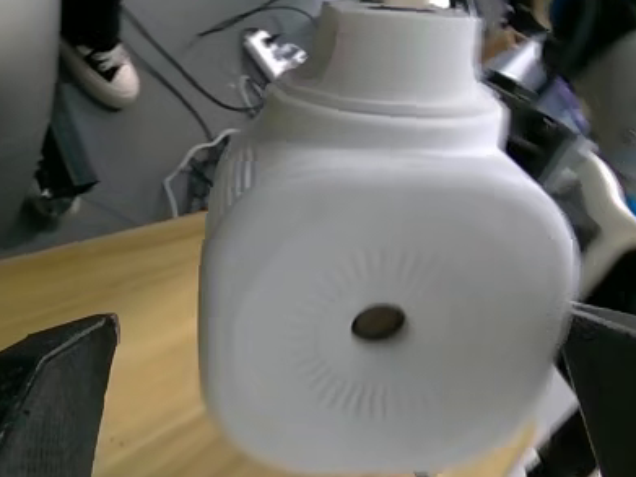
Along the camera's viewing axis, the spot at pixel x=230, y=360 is 4 in out.
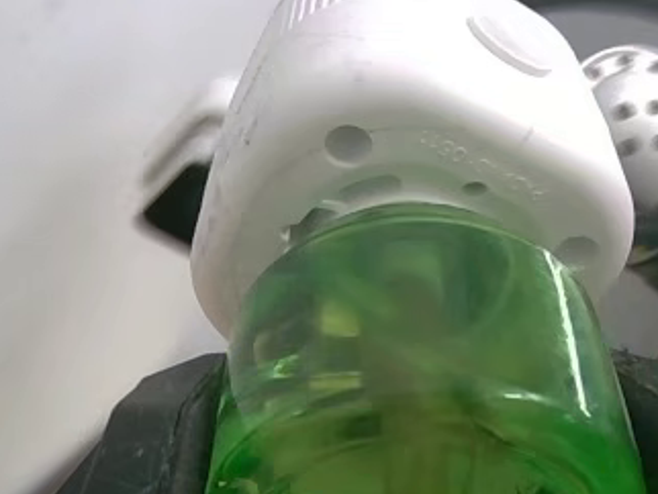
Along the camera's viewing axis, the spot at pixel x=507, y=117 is 4 in out.
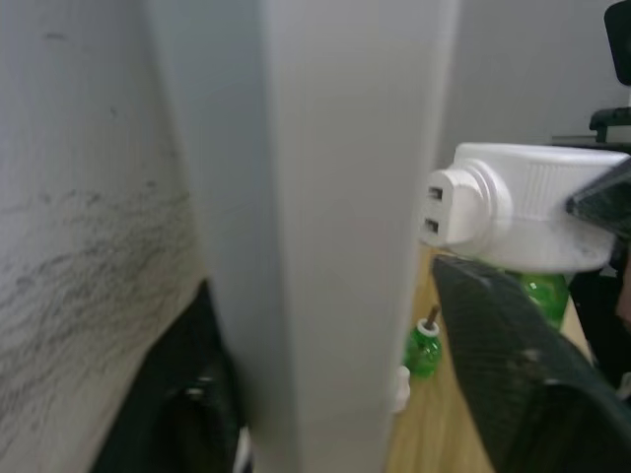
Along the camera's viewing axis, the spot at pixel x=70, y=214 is 4 in out.
